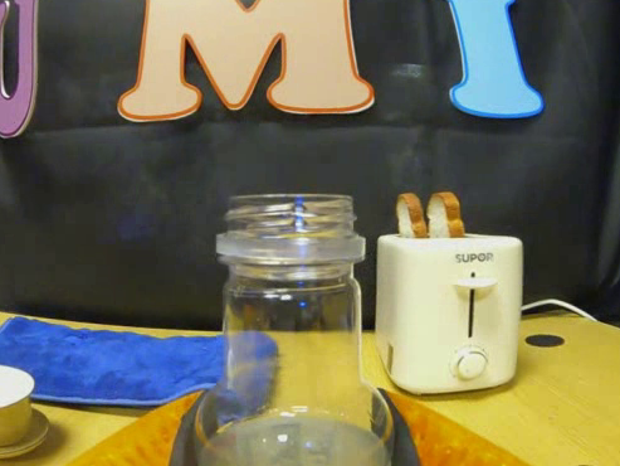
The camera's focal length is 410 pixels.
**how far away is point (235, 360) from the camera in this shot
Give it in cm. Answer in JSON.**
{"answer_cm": 9.9}

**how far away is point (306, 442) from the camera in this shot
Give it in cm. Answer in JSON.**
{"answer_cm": 8.9}

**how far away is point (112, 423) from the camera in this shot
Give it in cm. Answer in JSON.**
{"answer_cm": 28.1}

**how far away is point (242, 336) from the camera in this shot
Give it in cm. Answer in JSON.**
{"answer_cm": 9.6}

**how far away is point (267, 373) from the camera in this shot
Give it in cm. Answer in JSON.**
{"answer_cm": 9.4}

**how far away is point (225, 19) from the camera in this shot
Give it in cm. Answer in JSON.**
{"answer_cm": 51.0}

